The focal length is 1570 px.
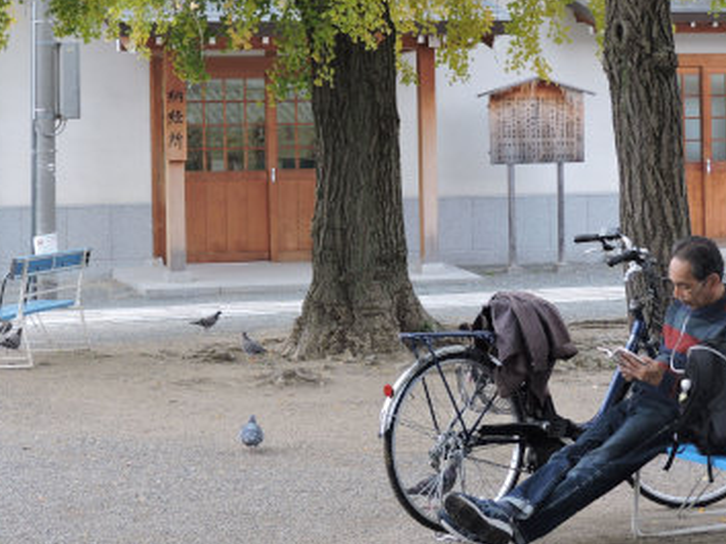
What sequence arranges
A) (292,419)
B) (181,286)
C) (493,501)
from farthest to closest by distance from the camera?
(181,286)
(292,419)
(493,501)

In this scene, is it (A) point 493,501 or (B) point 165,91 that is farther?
(B) point 165,91

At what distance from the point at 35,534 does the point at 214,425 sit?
269 cm

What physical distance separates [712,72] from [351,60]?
11.5 meters

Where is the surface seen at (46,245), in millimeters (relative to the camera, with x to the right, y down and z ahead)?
(-2712, -227, 13389)

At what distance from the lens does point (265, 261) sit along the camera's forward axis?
2040cm

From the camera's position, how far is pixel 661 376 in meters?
5.29

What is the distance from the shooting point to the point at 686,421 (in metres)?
5.44

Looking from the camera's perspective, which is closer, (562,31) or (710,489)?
(710,489)

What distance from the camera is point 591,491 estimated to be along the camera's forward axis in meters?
5.33

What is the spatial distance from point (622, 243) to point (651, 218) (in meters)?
3.60

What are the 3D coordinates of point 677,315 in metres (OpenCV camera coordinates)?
(1.11, 0.15, 5.62)

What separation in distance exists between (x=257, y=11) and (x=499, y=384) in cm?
631

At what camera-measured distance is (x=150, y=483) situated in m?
7.03

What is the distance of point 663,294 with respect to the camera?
9572 millimetres

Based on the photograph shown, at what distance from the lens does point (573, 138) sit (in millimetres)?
19727

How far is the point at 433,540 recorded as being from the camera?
19.0ft

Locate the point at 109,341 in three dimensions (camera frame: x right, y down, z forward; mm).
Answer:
(-2069, 570, 12830)

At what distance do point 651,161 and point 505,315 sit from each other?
13.4 ft

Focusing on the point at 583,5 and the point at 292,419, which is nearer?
the point at 292,419

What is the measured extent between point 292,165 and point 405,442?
49.0 ft

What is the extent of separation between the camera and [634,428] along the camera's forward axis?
5.33m

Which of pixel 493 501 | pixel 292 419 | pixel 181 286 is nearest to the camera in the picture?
pixel 493 501
